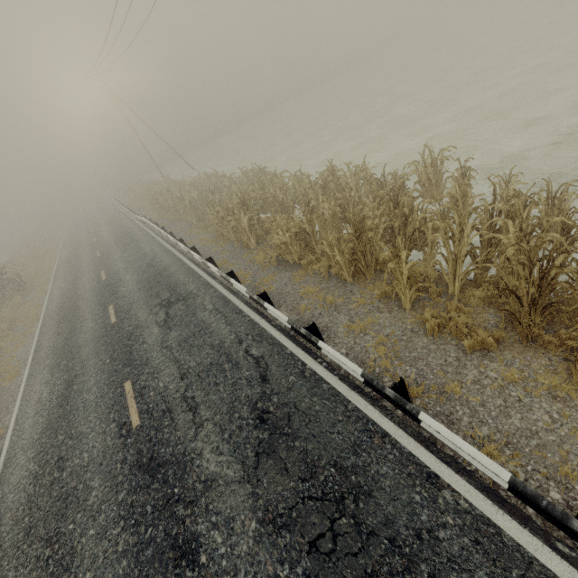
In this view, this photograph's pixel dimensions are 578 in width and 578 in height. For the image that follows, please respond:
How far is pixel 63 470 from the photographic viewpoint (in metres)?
6.31

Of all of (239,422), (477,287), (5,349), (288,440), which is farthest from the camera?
(5,349)

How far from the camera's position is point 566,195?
5.72m

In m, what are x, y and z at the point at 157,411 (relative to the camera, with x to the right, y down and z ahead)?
(-2.96, 2.75, 6.50)

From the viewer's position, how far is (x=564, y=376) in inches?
165

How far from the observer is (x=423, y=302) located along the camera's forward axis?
622 centimetres

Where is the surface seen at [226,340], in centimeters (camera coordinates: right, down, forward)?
(-164, 135, 754)

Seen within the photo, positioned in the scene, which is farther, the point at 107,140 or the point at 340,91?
the point at 107,140

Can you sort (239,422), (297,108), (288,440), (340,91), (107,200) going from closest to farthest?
(288,440), (239,422), (340,91), (297,108), (107,200)

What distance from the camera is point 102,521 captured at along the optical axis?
5.03 m

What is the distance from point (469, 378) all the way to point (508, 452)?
112cm

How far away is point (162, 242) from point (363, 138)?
1469cm

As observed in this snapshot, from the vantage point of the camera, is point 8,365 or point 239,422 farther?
point 8,365

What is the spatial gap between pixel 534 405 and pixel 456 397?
95 centimetres

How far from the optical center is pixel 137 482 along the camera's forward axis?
5.32 metres

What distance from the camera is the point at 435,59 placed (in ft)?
101

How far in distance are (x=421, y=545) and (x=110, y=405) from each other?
23.8 feet

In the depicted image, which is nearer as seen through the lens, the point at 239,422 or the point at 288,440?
the point at 288,440

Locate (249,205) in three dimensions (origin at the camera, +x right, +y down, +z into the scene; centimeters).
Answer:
(-157, -334, 1156)
